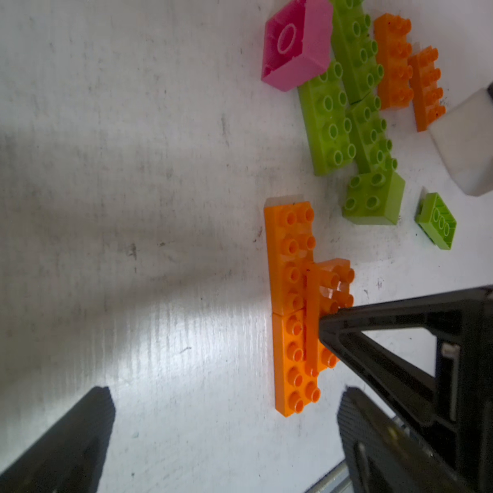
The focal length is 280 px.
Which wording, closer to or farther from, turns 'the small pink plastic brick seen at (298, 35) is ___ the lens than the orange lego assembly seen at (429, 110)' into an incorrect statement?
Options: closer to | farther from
farther from
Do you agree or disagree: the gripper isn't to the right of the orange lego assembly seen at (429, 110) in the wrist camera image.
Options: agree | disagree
agree
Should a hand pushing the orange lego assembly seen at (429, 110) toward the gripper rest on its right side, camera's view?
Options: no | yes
yes
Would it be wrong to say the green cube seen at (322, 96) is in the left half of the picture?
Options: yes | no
yes
